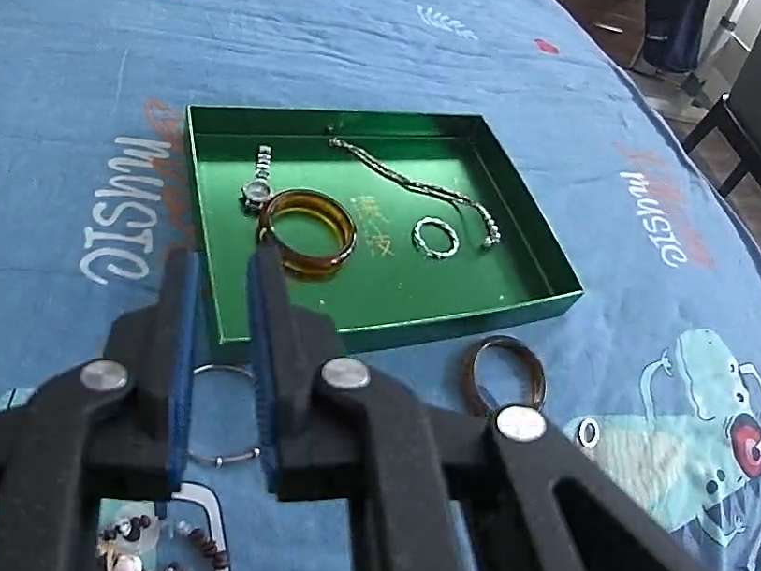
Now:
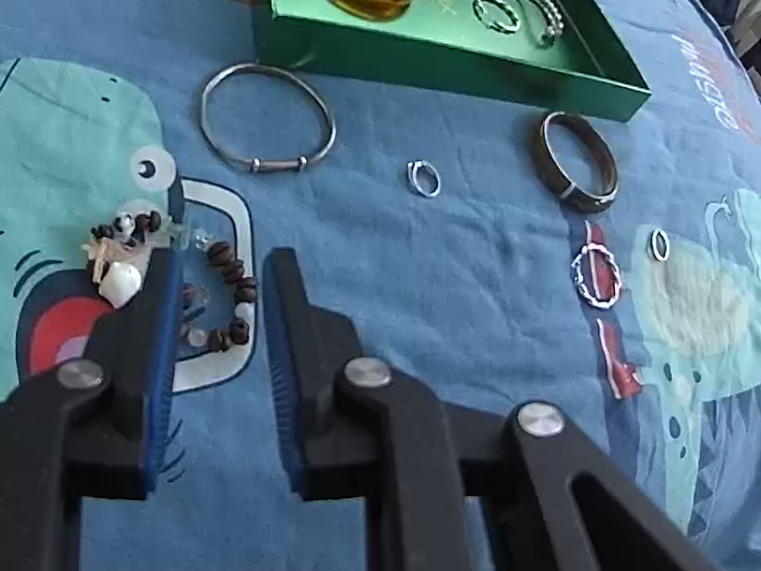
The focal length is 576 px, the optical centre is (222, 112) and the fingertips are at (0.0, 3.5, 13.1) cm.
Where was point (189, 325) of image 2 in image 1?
out of view
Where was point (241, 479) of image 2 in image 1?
out of view
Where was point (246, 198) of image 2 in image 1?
[215, 489]
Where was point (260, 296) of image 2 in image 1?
[232, 565]
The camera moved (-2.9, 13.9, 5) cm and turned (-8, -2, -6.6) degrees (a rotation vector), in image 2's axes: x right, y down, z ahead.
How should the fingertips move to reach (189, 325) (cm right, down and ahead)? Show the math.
Match in image 1: out of view, so can't triangulate
Depth by eye: about 22.1 cm
Right of the camera: about -1.3 cm
Down from the camera: about 8.6 cm
Offset = (right, down, depth) - fingertips = (-1.3, 8.6, 22.1) - (0.0, 3.5, 13.1) = (-1.3, 5.1, 9.0) cm
Is that point where the fingertips would close? no
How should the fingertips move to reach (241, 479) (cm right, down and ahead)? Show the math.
Match in image 1: out of view, so can't triangulate
Depth by eye: about 18.3 cm
Right of the camera: about 0.7 cm
Down from the camera: about 13.7 cm
Offset = (right, down, depth) - fingertips = (0.7, 13.7, 18.3) - (0.0, 3.5, 13.1) = (0.7, 10.2, 5.2) cm
Is that point where the fingertips would close? no
